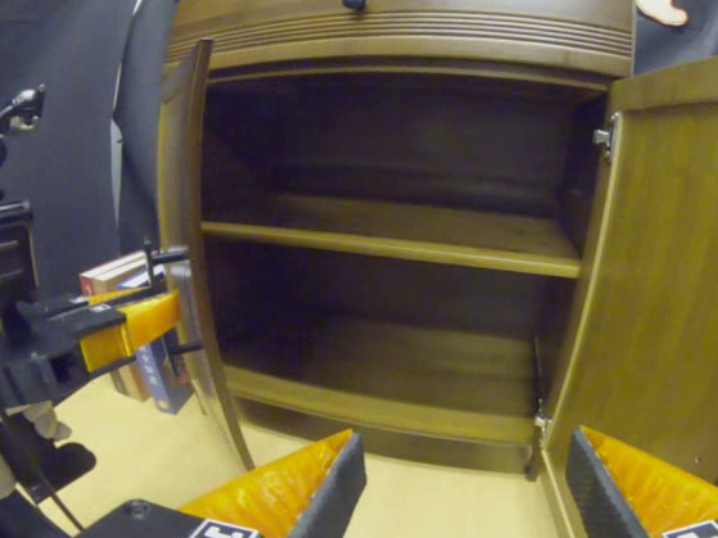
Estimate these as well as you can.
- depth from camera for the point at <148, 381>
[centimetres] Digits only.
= 63.7
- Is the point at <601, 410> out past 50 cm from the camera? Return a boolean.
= false
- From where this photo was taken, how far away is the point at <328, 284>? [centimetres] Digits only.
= 85.9
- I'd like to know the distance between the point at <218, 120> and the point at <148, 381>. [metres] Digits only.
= 0.486
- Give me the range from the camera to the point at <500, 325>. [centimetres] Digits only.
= 77.2
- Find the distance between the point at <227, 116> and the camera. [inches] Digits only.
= 24.1
